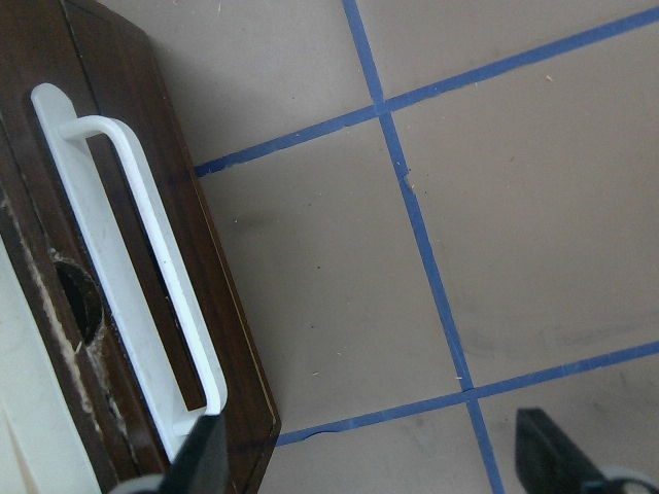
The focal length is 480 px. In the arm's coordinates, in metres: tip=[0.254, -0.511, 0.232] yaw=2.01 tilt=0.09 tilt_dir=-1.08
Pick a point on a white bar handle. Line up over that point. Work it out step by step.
White bar handle: pixel (67, 131)
Spot straight below the gripper: (375, 288)
Gap right in the image ≈ -0.141 m
Gap up in the image ≈ 0.108 m
Image right, in the arm's axes = (cos(yaw), sin(yaw)) = (cos(2.01), sin(2.01)) = (-0.425, 0.905)
Image up, in the arm's axes = (-sin(yaw), cos(yaw)) = (-0.905, -0.425)
Move = gap right × image right + gap up × image up = -0.141 × (-0.425, 0.905) + 0.108 × (-0.905, -0.425) = (-0.038, -0.174) m
Goal = tip + move = (0.254, -0.511) + (-0.038, -0.174) = (0.216, -0.685) m
Length of the move = √((-0.038)² + (-0.174)²) = 0.178 m
Already lined up (within 0.02 m)? 0.178 ≥ 0.02, so no
